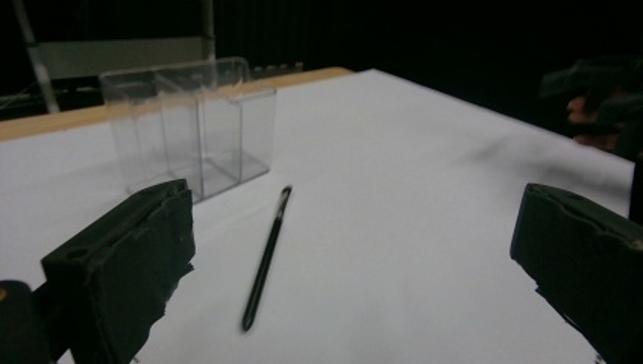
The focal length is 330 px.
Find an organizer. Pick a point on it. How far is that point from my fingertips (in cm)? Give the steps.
Where the fingertips would meet: pixel (349, 204), depth ~ 11.4 cm
Organizer: pixel (190, 109), depth ~ 24.0 cm
Forward = object depth - fingertip depth = 24.0 - 11.4 = 12.6 cm
Right of the fingertips ~ -10.6 cm
Down from the fingertips ~ -6.0 cm
Total distance = sqrt(forward**2 + right**2 + down**2) = sqrt(12.6**2 + (-10.6)**2 + (-6.0)**2) = 17.5 cm
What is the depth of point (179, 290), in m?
0.21
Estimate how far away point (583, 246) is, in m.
0.07
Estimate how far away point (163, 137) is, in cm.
23.6
